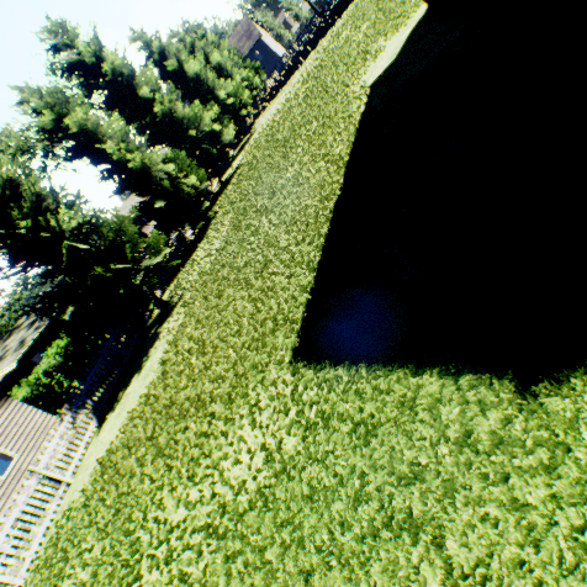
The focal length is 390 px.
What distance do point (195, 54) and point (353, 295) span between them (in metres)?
44.5

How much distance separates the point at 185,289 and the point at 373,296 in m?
12.4

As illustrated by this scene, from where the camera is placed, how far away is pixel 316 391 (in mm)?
4921

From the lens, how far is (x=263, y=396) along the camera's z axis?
19.5 feet

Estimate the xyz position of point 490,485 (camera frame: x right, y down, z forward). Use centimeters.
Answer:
(138, 132, 284)

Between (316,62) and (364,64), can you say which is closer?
(364,64)

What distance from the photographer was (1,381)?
2080cm

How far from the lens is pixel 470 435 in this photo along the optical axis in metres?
3.12

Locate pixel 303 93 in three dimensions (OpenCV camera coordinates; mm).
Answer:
(644, -12128, 22628)

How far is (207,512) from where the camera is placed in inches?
215

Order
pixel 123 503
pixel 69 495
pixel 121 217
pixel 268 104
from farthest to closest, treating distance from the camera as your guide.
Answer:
pixel 268 104 → pixel 121 217 → pixel 69 495 → pixel 123 503

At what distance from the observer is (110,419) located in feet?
44.1

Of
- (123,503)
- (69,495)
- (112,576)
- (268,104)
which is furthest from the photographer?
(268,104)

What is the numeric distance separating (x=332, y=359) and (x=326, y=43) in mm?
32589

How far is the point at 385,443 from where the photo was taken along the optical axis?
12.1ft

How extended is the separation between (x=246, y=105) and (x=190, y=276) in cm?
2301

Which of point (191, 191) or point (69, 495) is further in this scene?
point (191, 191)

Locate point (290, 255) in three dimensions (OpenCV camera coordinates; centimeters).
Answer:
(-5, -82, 825)

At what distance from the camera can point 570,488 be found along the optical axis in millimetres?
2423

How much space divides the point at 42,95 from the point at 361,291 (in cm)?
2098

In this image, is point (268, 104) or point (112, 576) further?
point (268, 104)

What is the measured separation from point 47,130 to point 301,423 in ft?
68.9

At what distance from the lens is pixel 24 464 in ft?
61.5
